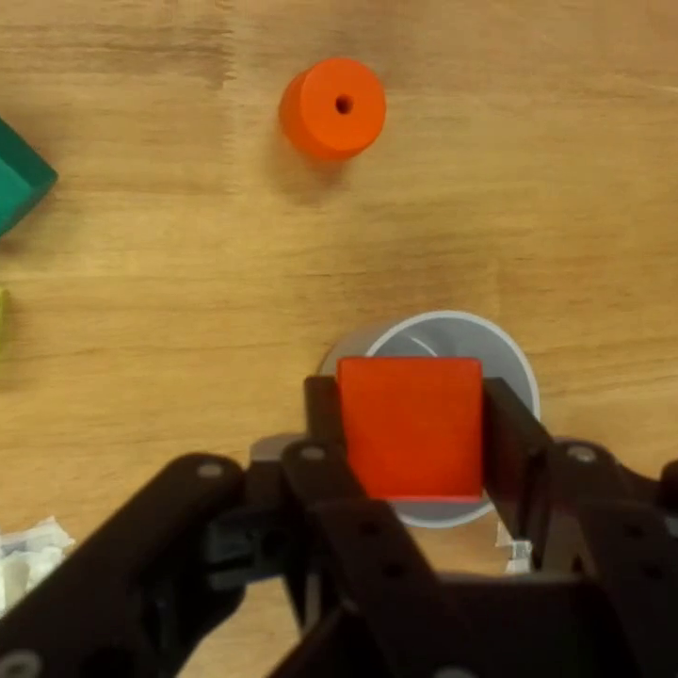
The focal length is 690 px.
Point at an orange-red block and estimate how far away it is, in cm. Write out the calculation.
Position in the image: (408, 396)
Edges: (410, 358), (410, 498)
Apparent span = 498 − 358 = 140 px
True span ≈ 3.2 cm
Depth = focal length × true span / apparent span = 690 × 3.2 / 140 = 15.8 cm
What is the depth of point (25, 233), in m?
0.281
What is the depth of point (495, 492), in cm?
15.4
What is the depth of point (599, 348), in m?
0.359
